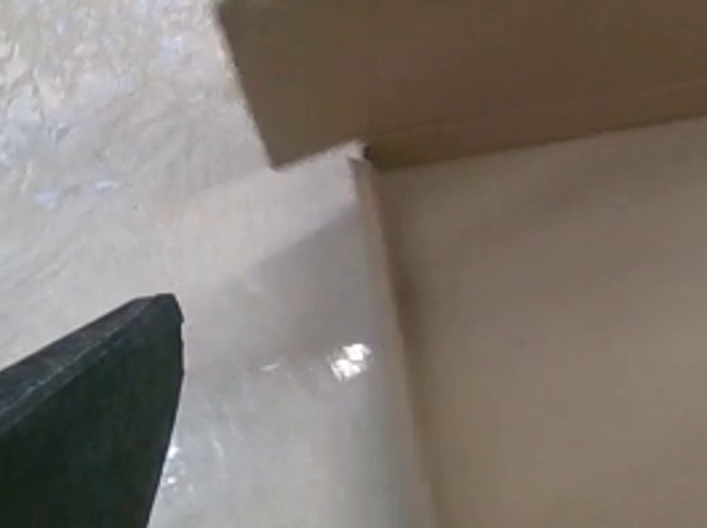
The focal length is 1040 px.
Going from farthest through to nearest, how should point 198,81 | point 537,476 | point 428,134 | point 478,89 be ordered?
point 198,81 → point 537,476 → point 428,134 → point 478,89

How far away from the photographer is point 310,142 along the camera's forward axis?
0.894 ft

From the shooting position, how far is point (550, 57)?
0.231m

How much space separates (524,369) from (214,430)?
0.298ft

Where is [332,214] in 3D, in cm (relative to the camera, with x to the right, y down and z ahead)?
(-0.6, -1.6, 32.4)

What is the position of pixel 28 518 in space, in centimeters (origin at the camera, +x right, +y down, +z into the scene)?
(-3.1, 2.4, 10.9)

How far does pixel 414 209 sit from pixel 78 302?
3.97 inches

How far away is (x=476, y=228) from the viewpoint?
32.0 cm

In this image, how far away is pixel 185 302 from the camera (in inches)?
12.55

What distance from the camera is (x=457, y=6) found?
7.50 inches

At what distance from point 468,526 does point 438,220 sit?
0.090 m

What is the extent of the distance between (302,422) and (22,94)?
0.431 feet

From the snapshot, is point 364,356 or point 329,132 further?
point 364,356

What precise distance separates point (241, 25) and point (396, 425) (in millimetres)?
157

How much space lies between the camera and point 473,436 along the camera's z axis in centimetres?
31.1

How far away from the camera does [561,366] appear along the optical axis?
0.314 m

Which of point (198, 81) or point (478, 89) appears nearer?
point (478, 89)

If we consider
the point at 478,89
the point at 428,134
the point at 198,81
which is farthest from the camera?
the point at 198,81

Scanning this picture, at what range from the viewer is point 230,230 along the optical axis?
32.3 cm

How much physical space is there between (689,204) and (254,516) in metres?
0.160

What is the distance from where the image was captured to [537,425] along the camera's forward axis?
1.020 feet

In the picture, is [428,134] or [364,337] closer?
[428,134]

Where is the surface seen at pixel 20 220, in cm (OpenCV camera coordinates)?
(-9.6, -1.4, 32.4)
